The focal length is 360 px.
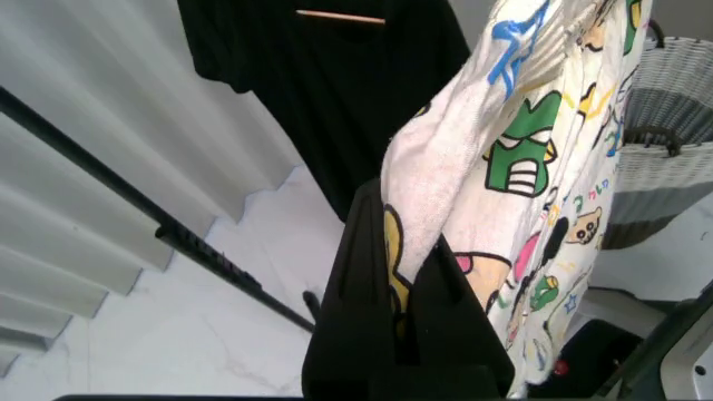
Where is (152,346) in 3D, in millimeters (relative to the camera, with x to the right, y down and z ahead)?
(-741, 529, 1313)

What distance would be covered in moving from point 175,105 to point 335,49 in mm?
913

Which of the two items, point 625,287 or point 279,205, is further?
point 279,205

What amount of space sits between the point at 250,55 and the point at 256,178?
39.87 inches

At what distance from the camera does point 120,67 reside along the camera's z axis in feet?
3.406

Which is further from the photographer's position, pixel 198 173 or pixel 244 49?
pixel 198 173

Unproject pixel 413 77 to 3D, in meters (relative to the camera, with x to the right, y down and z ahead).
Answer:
(0.075, -0.159, 0.460)

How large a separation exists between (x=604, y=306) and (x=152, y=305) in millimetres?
1493

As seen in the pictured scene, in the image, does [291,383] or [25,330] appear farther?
[25,330]

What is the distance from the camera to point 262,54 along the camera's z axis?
1.772ft

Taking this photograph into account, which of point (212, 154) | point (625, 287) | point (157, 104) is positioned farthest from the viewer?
point (212, 154)

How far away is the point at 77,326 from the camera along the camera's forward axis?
1453mm

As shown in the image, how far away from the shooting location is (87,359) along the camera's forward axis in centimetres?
136.2

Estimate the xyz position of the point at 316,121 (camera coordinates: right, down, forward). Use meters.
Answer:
(-0.065, -0.139, 0.627)

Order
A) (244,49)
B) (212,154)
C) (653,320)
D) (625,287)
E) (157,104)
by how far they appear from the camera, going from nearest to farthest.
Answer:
(244,49)
(653,320)
(625,287)
(157,104)
(212,154)

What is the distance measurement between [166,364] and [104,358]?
29.4 cm

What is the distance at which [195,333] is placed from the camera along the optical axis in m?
1.293

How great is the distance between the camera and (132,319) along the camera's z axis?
1.408 metres

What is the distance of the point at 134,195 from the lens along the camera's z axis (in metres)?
0.507

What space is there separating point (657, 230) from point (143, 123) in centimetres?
150.8

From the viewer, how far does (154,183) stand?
1.296 m

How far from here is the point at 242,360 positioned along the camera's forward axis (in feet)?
3.899

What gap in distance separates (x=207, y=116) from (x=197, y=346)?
806 millimetres
